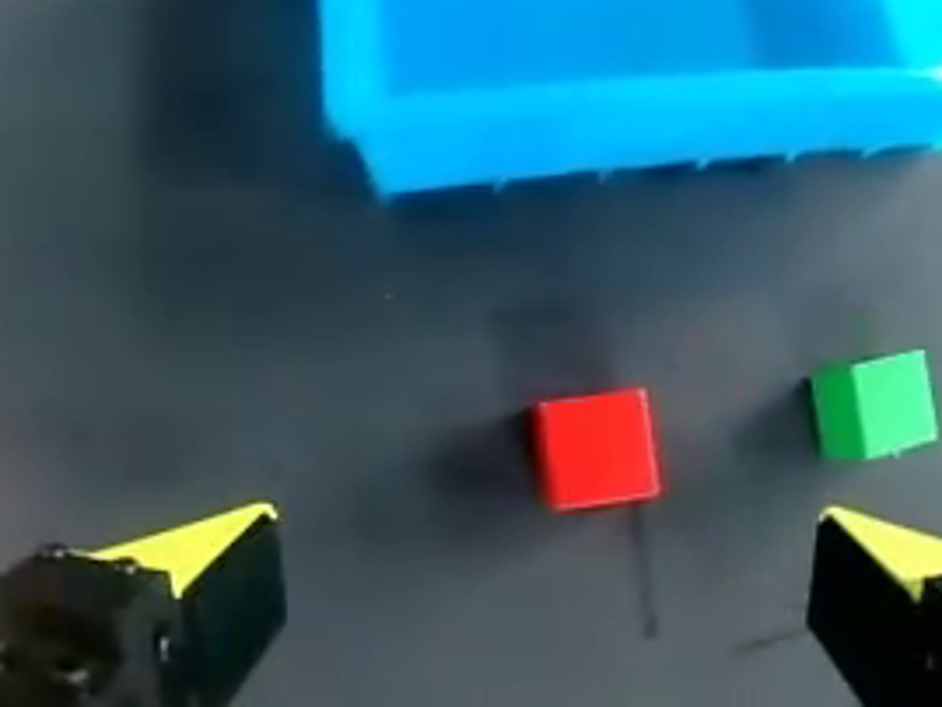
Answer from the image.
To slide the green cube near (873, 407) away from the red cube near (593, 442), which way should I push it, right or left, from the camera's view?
right
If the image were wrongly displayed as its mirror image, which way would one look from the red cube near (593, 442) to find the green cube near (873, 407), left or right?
left
